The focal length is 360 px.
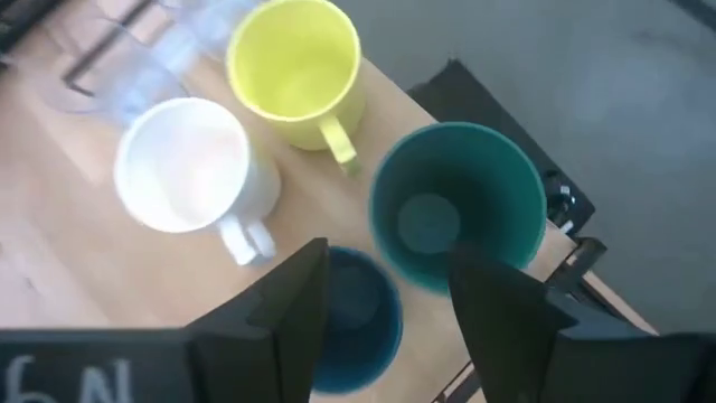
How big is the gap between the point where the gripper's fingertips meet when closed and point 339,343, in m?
0.18

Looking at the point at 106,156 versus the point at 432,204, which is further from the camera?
the point at 106,156

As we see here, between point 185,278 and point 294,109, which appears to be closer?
point 294,109

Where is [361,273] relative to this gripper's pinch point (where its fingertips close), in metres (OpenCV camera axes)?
(-0.008, 0.038, 0.180)

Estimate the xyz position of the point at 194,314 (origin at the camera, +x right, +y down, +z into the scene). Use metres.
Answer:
(-0.202, 0.136, 0.445)

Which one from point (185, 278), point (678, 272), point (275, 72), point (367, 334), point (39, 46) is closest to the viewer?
point (367, 334)

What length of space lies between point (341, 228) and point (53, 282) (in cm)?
42.4

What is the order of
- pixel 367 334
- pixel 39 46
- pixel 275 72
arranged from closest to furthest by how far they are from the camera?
1. pixel 367 334
2. pixel 275 72
3. pixel 39 46

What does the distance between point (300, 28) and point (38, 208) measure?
461 mm

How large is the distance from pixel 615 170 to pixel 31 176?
1.32 meters

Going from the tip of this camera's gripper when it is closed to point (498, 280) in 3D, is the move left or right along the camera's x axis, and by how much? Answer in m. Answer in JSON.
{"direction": "right", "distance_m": 0.019}

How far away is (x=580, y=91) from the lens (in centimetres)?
109.8

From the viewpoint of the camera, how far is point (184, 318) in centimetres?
44.6

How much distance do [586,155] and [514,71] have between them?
0.34 meters

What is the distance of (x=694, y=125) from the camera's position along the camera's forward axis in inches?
40.76

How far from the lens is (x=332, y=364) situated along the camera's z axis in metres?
0.23

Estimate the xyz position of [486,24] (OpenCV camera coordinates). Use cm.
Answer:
(40.9, -57.3, 115.6)

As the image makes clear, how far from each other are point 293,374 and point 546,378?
4.5 centimetres

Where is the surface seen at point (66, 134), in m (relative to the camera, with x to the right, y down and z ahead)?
(-0.396, -0.092, 0.488)

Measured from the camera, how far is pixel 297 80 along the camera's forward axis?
31.2cm

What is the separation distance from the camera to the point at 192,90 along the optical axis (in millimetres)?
321

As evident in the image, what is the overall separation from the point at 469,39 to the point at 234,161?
114.0cm

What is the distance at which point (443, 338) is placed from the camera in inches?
11.07

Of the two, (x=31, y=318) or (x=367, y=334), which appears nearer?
(x=367, y=334)

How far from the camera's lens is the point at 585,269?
0.764 ft

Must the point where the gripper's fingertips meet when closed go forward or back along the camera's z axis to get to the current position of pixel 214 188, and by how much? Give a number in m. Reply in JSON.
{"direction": "forward", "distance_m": 0.109}

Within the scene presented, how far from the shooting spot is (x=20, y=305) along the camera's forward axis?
464mm
